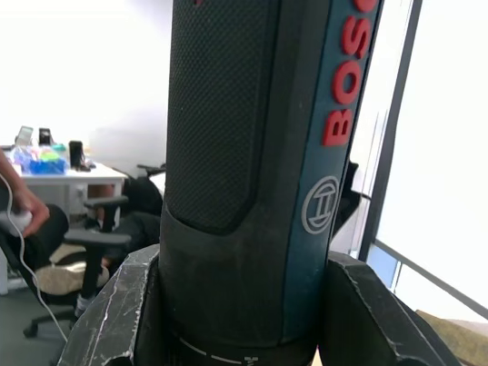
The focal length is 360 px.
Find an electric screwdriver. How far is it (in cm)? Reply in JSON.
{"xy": [267, 76], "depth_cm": 5.5}
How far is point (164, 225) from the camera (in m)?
0.073
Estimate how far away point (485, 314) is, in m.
0.890
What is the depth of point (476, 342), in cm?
56.4
